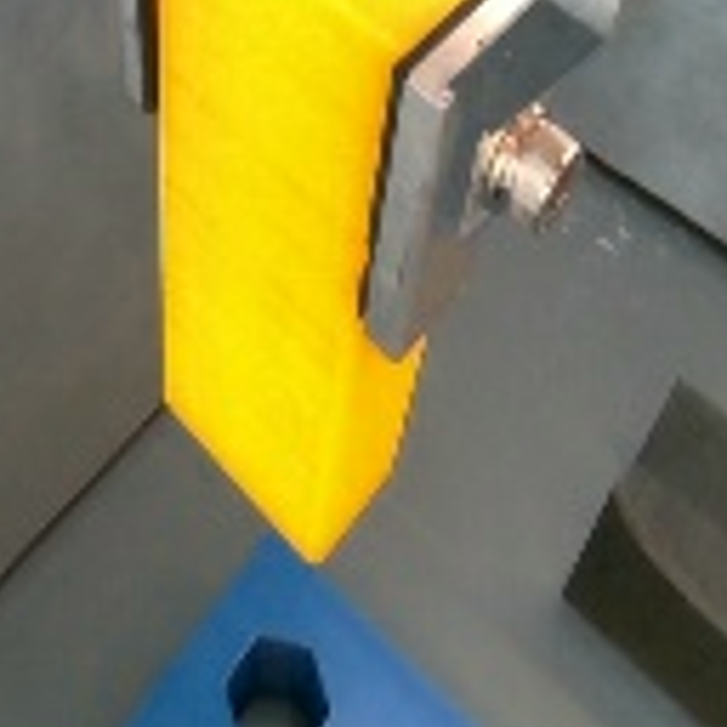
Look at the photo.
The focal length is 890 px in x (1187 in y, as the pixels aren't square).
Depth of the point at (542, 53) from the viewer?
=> about 0.112m
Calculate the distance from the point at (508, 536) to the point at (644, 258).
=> about 0.188m
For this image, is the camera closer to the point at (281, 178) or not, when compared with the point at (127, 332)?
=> yes
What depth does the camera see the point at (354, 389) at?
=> about 0.155m
